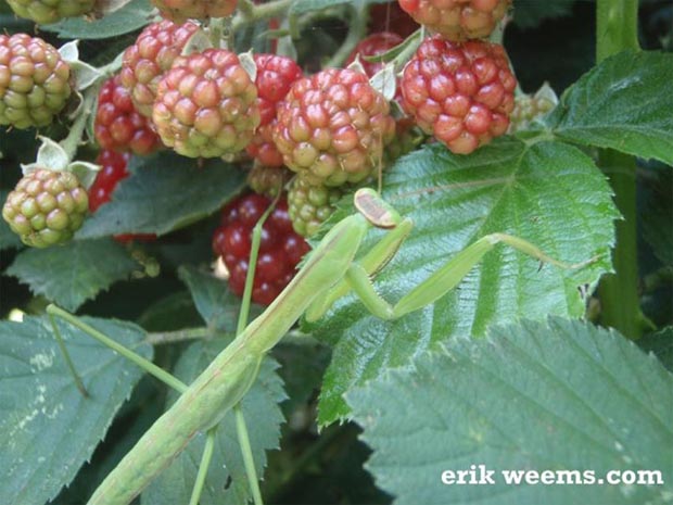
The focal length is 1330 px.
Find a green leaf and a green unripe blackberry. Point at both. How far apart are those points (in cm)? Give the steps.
Green leaf: pixel (457, 221), depth ≈ 24.3 cm
Green unripe blackberry: pixel (310, 205), depth ≈ 25.0 cm
Difference across the image ≈ 2.7 cm
Depth difference = 25.0 - 24.3 = 0.7 cm
Straight-line distance = √(difference across the image² + depth difference²) = √(2.7² + 0.7²) = 2.8 cm
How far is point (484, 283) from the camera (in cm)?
23.2
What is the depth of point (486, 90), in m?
0.233
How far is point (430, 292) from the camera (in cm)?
23.0
